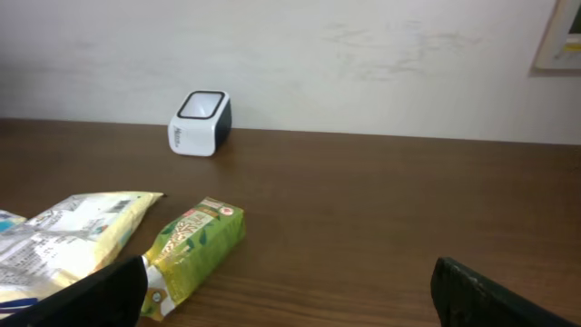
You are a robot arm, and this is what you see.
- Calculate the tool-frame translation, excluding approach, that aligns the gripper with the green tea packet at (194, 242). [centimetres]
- 9.0 cm to the left, 11.5 cm down
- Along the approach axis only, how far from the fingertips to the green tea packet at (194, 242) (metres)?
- 0.151 m
